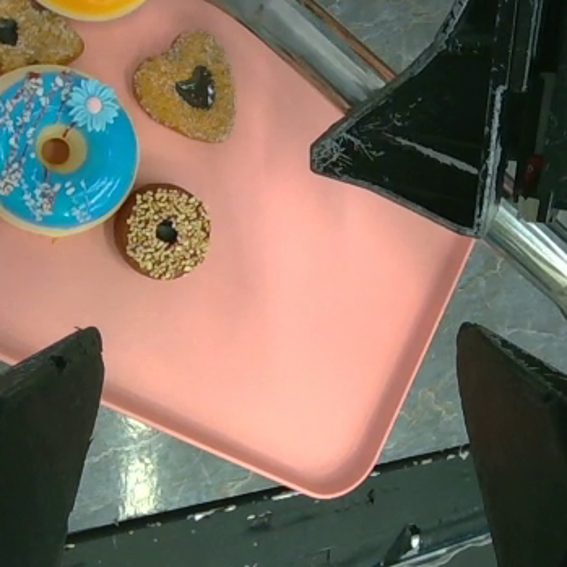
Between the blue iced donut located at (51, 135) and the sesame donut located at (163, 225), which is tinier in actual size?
The sesame donut
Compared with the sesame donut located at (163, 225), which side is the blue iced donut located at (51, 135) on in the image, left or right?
Left
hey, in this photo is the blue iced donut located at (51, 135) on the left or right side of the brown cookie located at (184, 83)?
Left
